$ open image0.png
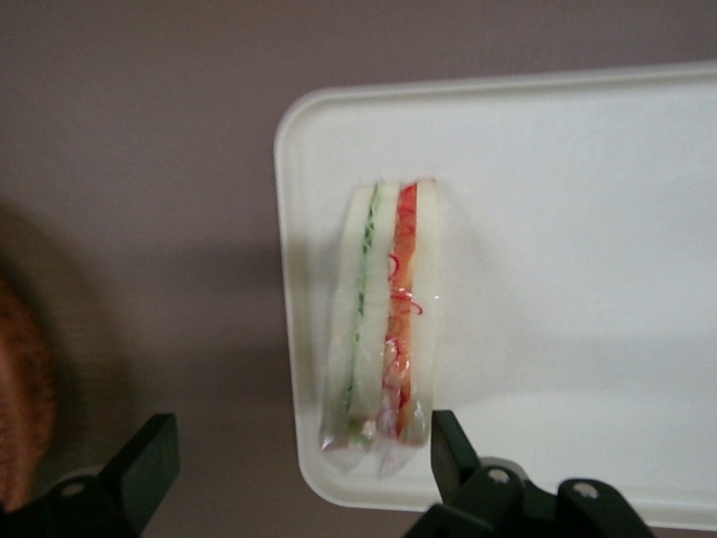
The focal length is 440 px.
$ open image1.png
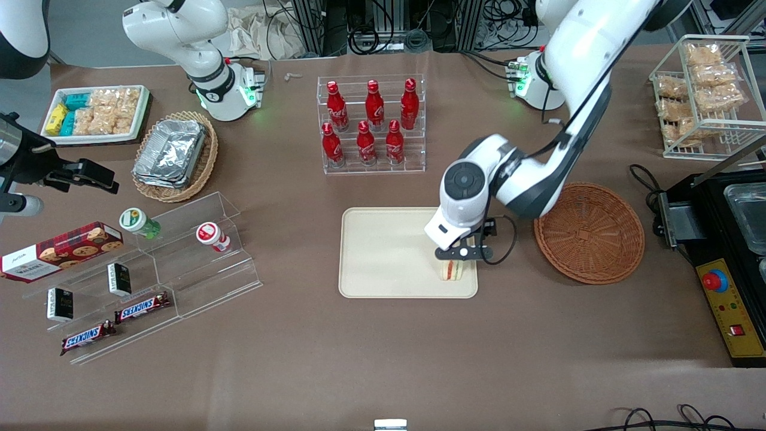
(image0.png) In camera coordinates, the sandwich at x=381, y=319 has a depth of 207 mm.
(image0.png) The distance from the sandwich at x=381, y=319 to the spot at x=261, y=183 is 126 mm.
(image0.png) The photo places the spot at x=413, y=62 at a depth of 246 mm.
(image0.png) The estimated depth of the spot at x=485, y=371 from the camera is 274 mm.
